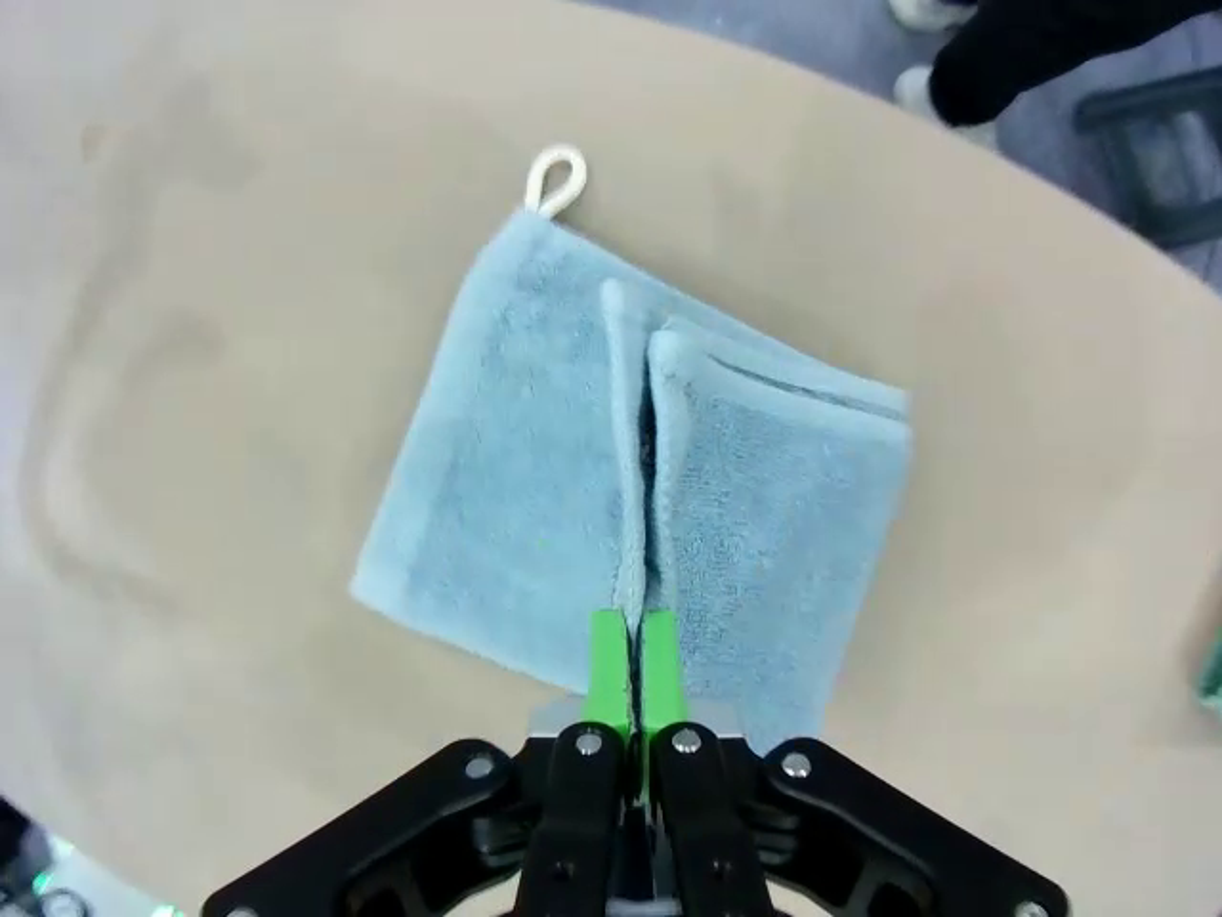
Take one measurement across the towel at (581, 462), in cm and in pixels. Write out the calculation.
Real size ≈ 20.4 cm
Edges: (421, 402), (872, 572)
Size in pixels = √((872 − 421)² + (572 − 402)²) = 482 px
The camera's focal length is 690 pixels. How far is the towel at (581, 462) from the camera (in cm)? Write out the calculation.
Distance from the camera = focal length × real size ÷ size in pixels = 690 × 20.4 ÷ 482 = 29.2 cm
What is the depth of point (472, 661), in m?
0.301
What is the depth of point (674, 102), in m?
0.252
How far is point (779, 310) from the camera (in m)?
0.266
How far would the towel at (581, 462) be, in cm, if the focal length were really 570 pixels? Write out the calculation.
Distance from the camera = focal length × real size ÷ size in pixels = 570 × 20.4 ÷ 482 = 24.1 cm
